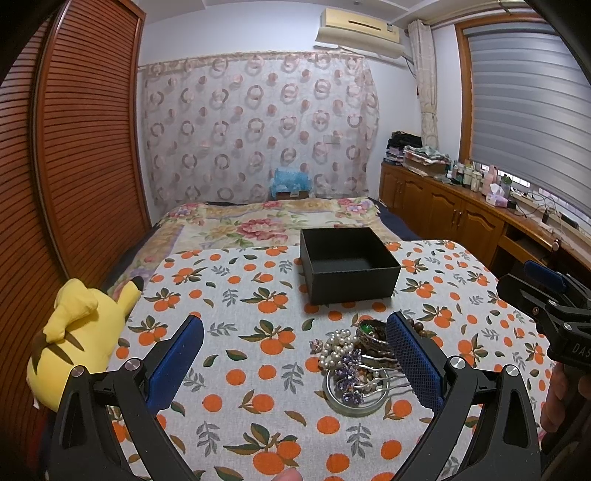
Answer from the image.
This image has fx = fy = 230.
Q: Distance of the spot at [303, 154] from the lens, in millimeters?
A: 2054 millimeters
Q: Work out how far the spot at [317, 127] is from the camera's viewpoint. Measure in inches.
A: 76.1 inches
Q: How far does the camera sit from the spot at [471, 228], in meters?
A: 1.151 meters
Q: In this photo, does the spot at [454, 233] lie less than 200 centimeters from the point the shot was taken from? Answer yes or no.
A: yes
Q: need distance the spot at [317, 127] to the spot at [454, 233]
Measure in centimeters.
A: 152.0 centimeters
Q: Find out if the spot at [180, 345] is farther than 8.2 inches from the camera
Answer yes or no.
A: no
